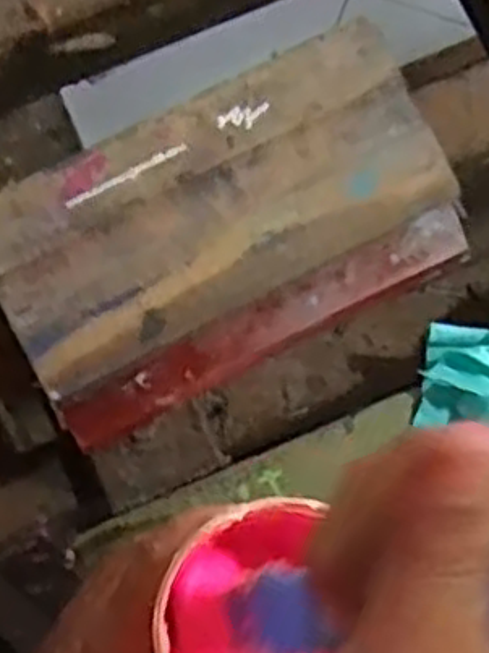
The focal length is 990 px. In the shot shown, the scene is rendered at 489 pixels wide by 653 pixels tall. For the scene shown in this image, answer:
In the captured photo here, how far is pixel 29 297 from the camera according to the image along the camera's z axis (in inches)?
16.70

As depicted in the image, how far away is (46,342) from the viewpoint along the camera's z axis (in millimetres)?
415

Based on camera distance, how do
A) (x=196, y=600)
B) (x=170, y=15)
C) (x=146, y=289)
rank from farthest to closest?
1. (x=170, y=15)
2. (x=146, y=289)
3. (x=196, y=600)

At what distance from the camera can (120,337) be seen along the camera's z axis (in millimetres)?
417

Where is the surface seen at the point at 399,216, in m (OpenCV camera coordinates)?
(0.066, -0.047, 0.445)

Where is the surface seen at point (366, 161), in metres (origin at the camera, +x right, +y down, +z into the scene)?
(0.052, -0.070, 0.447)

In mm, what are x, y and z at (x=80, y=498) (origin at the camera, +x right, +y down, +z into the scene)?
(-85, 88, 501)

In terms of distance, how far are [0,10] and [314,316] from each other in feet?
0.70

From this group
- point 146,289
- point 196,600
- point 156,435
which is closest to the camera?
point 196,600

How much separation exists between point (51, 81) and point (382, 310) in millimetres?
215

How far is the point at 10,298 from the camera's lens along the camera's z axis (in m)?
0.42

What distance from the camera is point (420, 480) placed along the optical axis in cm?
17.5

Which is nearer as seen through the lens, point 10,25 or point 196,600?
point 196,600

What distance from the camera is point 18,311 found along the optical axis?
420 millimetres

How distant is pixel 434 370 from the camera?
18.73 inches

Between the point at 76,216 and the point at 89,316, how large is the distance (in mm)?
43

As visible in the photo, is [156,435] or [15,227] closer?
[15,227]

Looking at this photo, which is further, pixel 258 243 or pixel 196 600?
pixel 258 243

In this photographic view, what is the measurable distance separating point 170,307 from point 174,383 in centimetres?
3.2

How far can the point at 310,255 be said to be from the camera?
1.437ft

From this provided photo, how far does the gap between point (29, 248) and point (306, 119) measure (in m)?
0.13

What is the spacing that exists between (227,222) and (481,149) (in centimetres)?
12.7

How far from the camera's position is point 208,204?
0.43 metres
